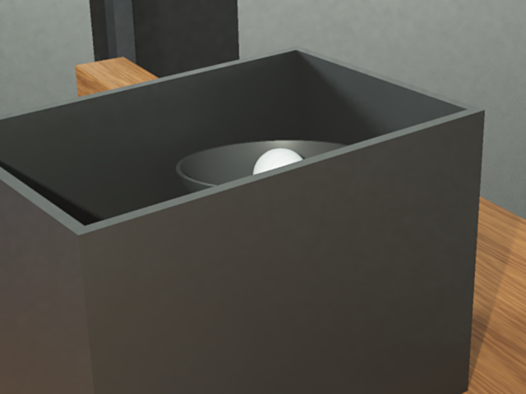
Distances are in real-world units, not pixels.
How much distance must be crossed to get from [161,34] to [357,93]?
2.231 metres

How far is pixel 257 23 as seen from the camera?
418.8cm

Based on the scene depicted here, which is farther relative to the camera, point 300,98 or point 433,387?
point 300,98

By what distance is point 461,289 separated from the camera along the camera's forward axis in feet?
2.538

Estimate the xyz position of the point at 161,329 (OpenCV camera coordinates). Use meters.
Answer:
(-0.057, 0.075, 0.621)

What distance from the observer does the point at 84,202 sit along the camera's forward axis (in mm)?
793

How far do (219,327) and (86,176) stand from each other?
0.640 ft

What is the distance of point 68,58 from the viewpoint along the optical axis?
381.7 centimetres

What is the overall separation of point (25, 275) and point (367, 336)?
22.9cm

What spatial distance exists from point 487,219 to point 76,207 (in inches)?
18.21

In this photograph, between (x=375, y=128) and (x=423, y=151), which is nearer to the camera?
(x=423, y=151)

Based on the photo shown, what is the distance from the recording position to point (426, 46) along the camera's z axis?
3852mm

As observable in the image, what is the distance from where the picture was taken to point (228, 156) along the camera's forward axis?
0.826m

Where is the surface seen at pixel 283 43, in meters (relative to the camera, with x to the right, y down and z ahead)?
(0.074, -0.545, 3.923)

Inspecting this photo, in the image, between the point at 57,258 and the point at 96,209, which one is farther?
the point at 96,209

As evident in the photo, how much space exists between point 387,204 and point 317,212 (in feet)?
0.190

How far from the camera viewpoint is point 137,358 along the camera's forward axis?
61.7 centimetres

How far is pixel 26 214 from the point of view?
61.9 cm

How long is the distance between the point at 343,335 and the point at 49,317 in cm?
19.4

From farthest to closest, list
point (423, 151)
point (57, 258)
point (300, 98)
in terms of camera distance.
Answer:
point (300, 98), point (423, 151), point (57, 258)

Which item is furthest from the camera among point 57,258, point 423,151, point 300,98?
point 300,98

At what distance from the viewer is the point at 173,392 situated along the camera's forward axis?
2.104 feet

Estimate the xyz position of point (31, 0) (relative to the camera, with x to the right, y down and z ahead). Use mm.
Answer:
(-966, -822, 4610)
